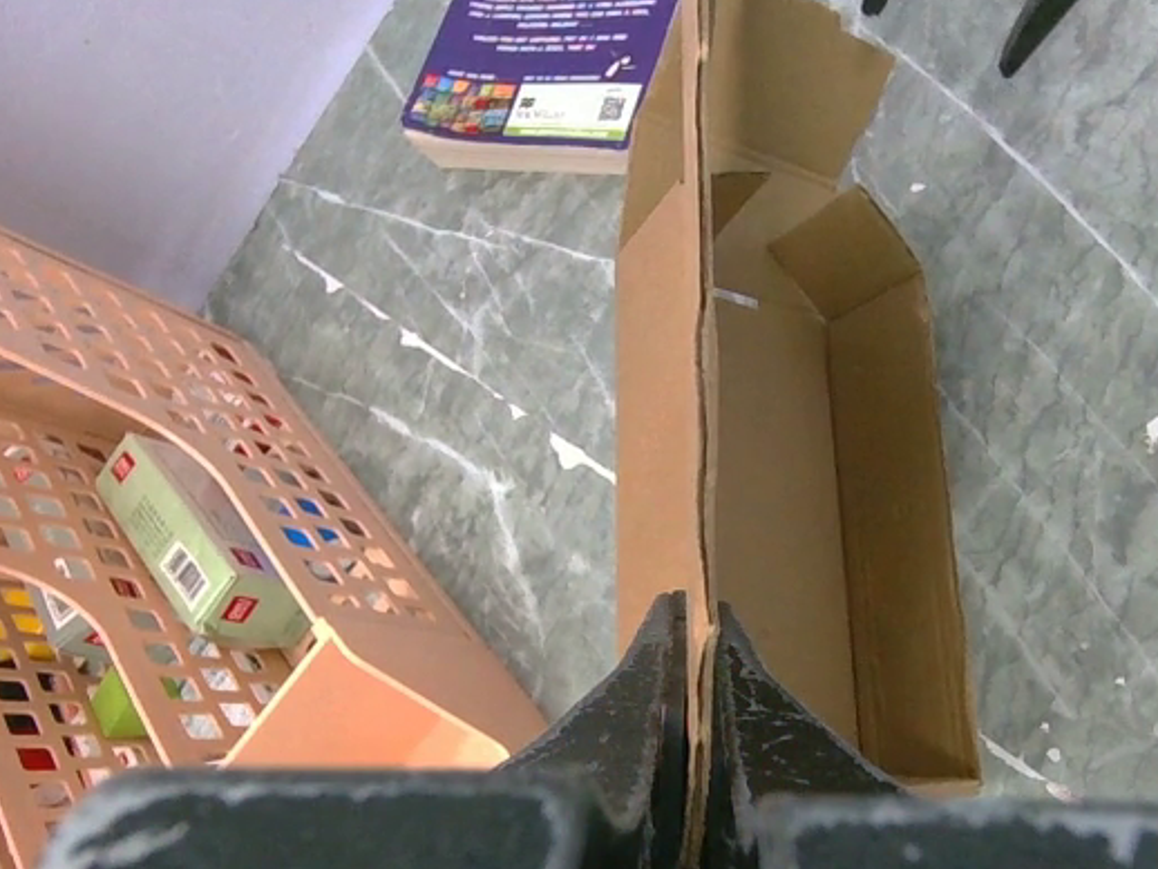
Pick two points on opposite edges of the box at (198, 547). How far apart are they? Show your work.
Real size ≈ 12.0 cm
Edge pixels: (126, 437), (263, 647)
Size in the image = √((263 - 126)² + (647 - 437)²) = 251 px
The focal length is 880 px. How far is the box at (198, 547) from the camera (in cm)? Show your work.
Depth = focal length · real size / size in the image = 880 · 12.0 / 251 = 42.1 cm
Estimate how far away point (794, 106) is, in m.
0.31
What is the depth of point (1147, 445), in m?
0.28
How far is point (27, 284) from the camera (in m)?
0.35
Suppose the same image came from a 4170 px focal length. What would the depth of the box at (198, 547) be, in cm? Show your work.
Depth = focal length · real size / size in the image = 4170 · 12.0 / 251 = 199.4 cm
